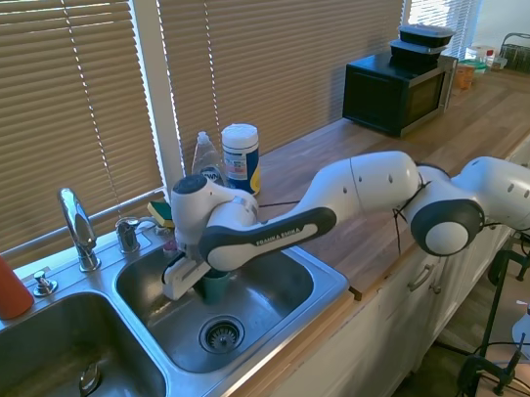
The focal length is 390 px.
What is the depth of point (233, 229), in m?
0.729
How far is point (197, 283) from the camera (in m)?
0.928
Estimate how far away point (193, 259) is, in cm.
85.3
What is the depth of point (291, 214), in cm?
71.3
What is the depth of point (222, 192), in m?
0.801
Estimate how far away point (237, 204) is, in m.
0.791
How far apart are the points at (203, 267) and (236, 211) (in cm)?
21.7
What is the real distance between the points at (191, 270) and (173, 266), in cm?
5.3
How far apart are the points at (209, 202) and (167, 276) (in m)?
0.188
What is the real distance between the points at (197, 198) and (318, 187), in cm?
23.7
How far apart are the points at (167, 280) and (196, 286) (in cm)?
13.2
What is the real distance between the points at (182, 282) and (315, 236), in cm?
33.1
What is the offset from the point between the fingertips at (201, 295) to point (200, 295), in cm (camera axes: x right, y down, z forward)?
0.0, -0.5, -1.5
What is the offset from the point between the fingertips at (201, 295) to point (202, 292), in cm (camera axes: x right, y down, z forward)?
0.7, -1.5, -2.4
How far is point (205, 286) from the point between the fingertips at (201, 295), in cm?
4.1
